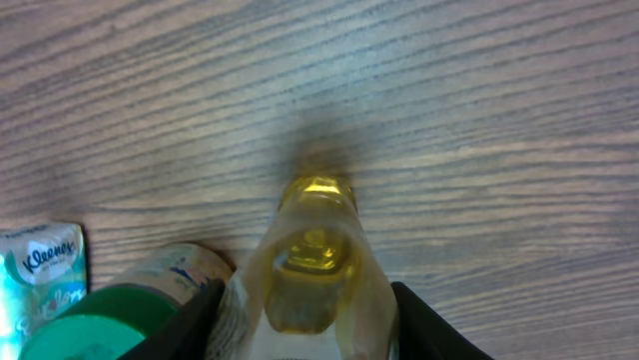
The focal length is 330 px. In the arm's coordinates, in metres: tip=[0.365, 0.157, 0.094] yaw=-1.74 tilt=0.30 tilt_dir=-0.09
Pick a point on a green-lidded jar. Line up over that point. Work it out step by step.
Green-lidded jar: at (125, 311)
Spot straight below the gripper: (321, 214)
Error right in the image ≈ -0.074 m
Error up in the image ≈ -0.021 m
Image right, in the arm's axes = (cos(yaw), sin(yaw)) = (cos(-1.74), sin(-1.74)) = (-0.168, -0.986)
Image up, in the arm's axes = (-sin(yaw), cos(yaw)) = (0.986, -0.168)
Move = error right * image right + error up * image up = -0.074 * (-0.168, -0.986) + (-0.021) * (0.986, -0.168) = (-0.008, 0.076) m
Target = tip + move = (0.365, 0.157) + (-0.008, 0.076) = (0.357, 0.233) m
Length of the move = sqrt((-0.008)^2 + 0.076^2) = 0.076 m
Lined up already (within 0.02 m)? 0.076 >= 0.02, so no
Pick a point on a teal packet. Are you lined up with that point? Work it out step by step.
Teal packet: at (43, 261)
Spot straight below the gripper: (321, 214)
Error right in the image ≈ -0.148 m
Error up in the image ≈ -0.020 m
Image right, in the arm's axes = (cos(yaw), sin(yaw)) = (cos(-1.74), sin(-1.74)) = (-0.168, -0.986)
Image up, in the arm's axes = (-sin(yaw), cos(yaw)) = (0.986, -0.168)
Move = error right * image right + error up * image up = -0.148 * (-0.168, -0.986) + (-0.020) * (0.986, -0.168) = (0.005, 0.149) m
Target = tip + move = (0.365, 0.157) + (0.005, 0.149) = (0.370, 0.306) m
Length of the move = sqrt(0.005^2 + 0.149^2) = 0.149 m
Lined up (within 0.02 m)? 0.149 >= 0.02, so no
